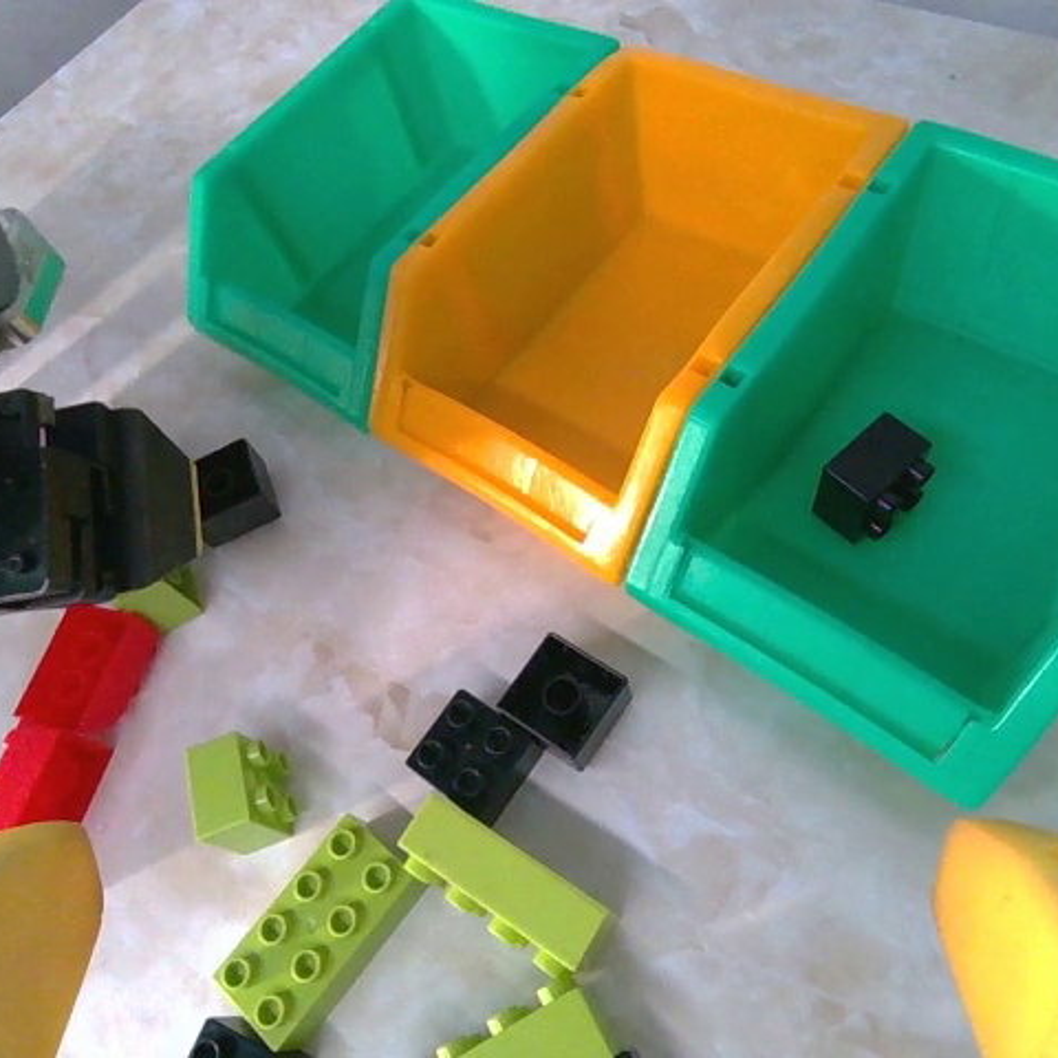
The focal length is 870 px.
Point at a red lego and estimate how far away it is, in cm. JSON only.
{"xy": [100, 655], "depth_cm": 32.6}
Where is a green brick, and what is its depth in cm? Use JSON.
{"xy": [296, 964], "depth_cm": 25.9}
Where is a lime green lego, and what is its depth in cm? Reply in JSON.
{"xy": [492, 880], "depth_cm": 25.1}
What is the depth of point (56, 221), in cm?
50.2
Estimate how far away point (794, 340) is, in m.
0.264
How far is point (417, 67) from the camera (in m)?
0.406
